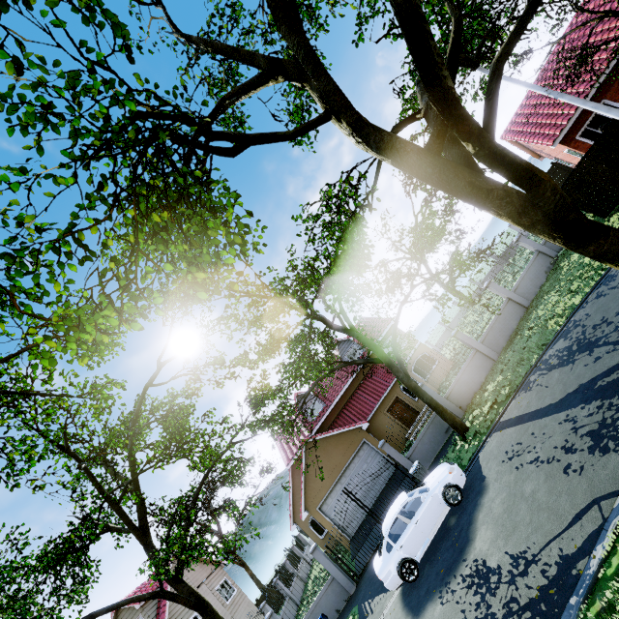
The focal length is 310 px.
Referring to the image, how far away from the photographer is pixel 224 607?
22.4 metres

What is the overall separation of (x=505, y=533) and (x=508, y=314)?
1303 centimetres

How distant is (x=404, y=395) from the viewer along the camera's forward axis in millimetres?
24375

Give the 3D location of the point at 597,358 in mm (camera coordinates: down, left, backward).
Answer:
(1334, -7859, -8453)

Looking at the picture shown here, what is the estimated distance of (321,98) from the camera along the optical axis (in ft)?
16.3

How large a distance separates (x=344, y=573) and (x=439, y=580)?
26.0ft

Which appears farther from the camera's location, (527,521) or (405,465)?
(405,465)

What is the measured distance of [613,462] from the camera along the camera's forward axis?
19.3ft

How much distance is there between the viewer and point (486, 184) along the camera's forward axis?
4.15m

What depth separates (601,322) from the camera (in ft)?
31.0

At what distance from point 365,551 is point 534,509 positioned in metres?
12.2

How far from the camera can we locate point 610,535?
15.9ft

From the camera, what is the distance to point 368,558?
47.8 ft

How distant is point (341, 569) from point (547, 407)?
39.5ft

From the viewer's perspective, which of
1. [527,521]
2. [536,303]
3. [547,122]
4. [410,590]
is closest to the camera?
[527,521]

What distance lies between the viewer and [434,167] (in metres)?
4.22

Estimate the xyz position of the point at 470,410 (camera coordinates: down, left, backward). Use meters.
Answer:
(4.83, -7.69, -14.78)

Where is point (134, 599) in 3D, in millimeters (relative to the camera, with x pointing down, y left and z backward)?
(10566, 6368, -11289)

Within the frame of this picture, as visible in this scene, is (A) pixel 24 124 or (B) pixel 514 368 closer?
(A) pixel 24 124

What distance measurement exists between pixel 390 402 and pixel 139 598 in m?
18.3

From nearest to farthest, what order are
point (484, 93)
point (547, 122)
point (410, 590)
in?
point (410, 590), point (484, 93), point (547, 122)

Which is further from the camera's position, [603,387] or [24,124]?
[603,387]

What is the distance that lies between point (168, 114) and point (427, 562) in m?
13.5
